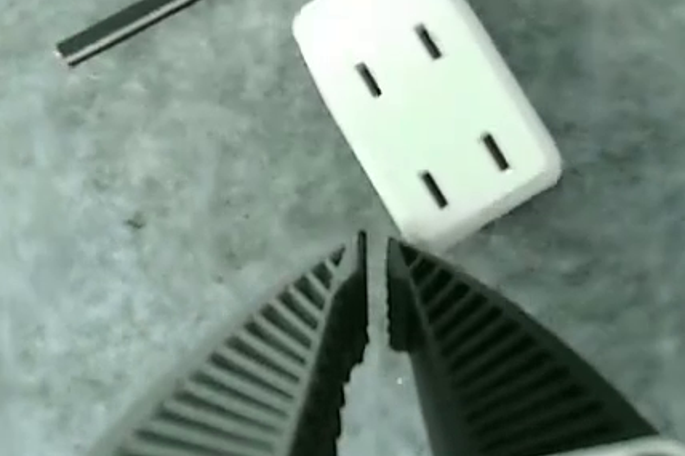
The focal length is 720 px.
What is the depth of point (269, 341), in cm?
9.5
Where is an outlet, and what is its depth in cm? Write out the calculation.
Pixel: (448, 140)
Opposite edges: (341, 128), (490, 41)
Span in pixels = √((490 - 341)² + (128 - 41)²) = 173 px
True span ≈ 2.9 cm
Distance = focal length · true span / span in pixels = 720 · 2.9 / 173 = 12.1 cm
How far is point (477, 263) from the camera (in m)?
0.142
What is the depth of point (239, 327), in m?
0.098
